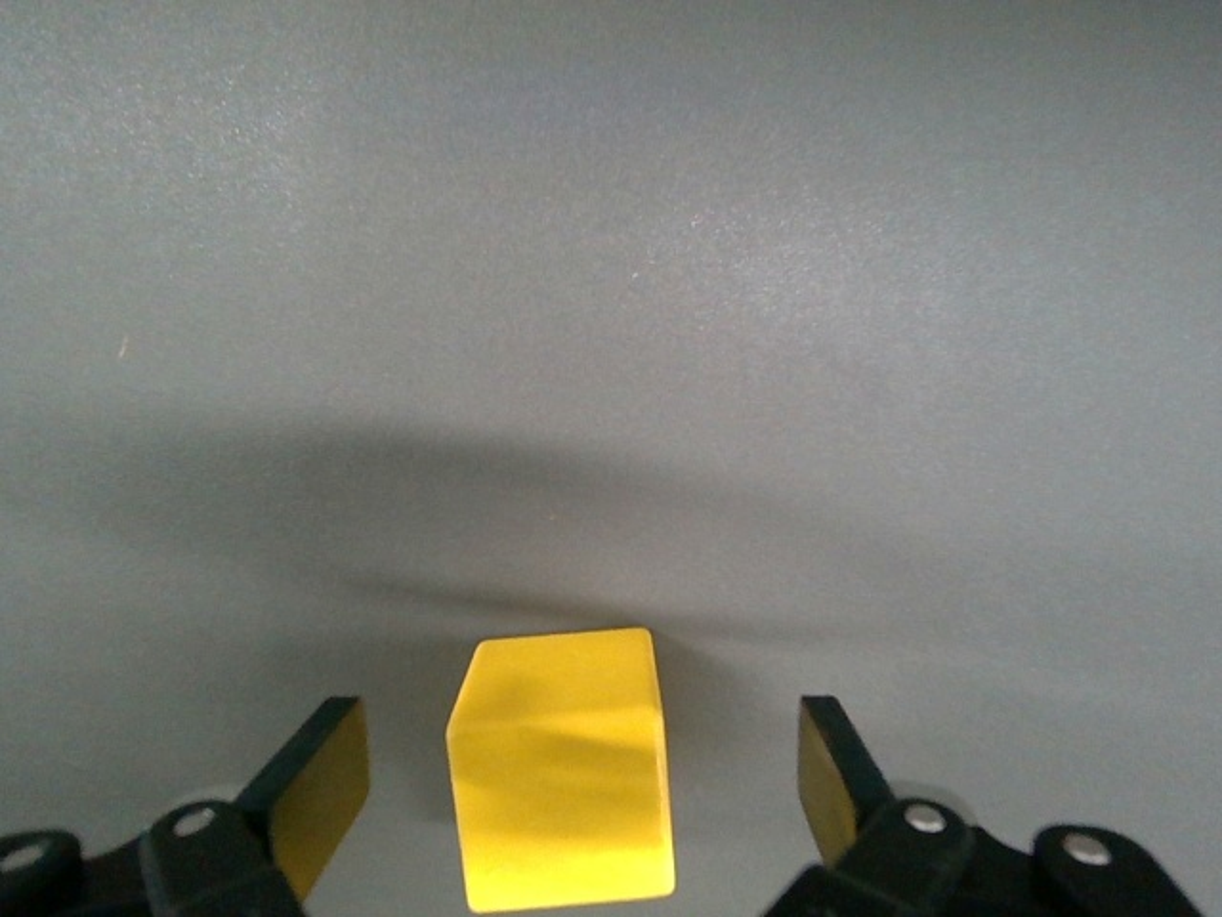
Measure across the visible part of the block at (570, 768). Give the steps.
Actual size: about 4.8 cm
Endpoints: (451, 779), (666, 761)
Size in the image = sqrt((666 - 451)^2 + (779 - 761)^2) = 216 px
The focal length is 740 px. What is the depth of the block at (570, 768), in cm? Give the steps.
Distance from the camera = focal length * actual size / size in the image = 740 * 4.8 / 216 = 16.4 cm
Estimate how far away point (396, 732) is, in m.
0.217
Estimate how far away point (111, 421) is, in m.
0.200
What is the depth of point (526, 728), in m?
0.165
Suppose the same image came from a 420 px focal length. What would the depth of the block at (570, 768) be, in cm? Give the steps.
Distance from the camera = focal length * actual size / size in the image = 420 * 4.8 / 216 = 9.3 cm
